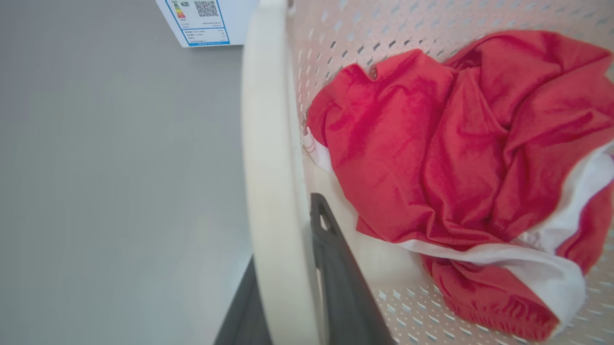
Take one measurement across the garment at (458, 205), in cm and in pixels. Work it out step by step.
Actual size ≈ 19.7 cm
Edge pixels: (458, 51), (458, 315)
Size in the image = 315 - 51 = 264 px
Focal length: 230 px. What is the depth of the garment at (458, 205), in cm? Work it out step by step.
Depth = focal length * actual size / size in the image = 230 * 19.7 / 264 = 17.2 cm
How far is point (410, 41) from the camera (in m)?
0.169
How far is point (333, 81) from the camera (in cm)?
17.7
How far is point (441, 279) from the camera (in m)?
0.165
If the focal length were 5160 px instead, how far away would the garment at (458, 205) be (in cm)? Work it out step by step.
Depth = focal length * actual size / size in the image = 5160 * 19.7 / 264 = 385.0 cm
